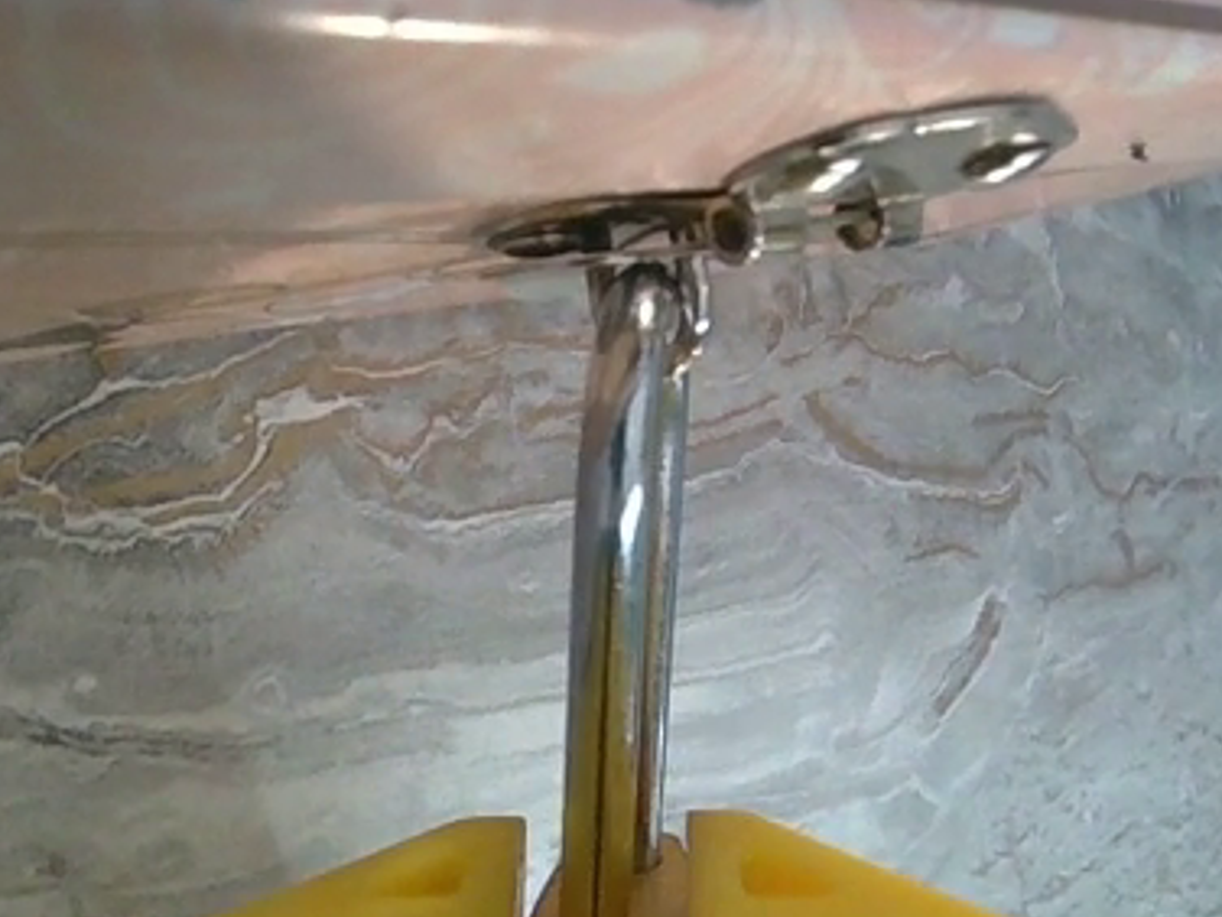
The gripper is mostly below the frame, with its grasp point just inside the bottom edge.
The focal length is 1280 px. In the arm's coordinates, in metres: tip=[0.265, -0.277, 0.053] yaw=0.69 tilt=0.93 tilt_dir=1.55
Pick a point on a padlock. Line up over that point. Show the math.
Padlock: pixel (625, 538)
Where the gripper would land: (330, 839)
Gap right in the image ≈ -0.016 m (measured parallel to the ground, though from here the point appears right of the landing spot)
Gap up in the image ≈ 0.023 m
Image right, in the arm's axes = (cos(yaw), sin(yaw)) = (cos(0.69), sin(0.69)) = (0.771, 0.637)
Image up, in the arm's axes = (-sin(yaw), cos(yaw)) = (-0.637, 0.771)
Move = gap right * image right + gap up * image up = -0.016 * (0.771, 0.637) + 0.023 * (-0.637, 0.771) = (-0.027, 0.008) m
Goal = tip + move = (0.265, -0.277) + (-0.027, 0.008) = (0.238, -0.269) m
Length of the move = sqrt((-0.027)^2 + 0.008^2) = 0.028 m
Lined up already (within 0.02 m)? 0.028 >= 0.02, so no
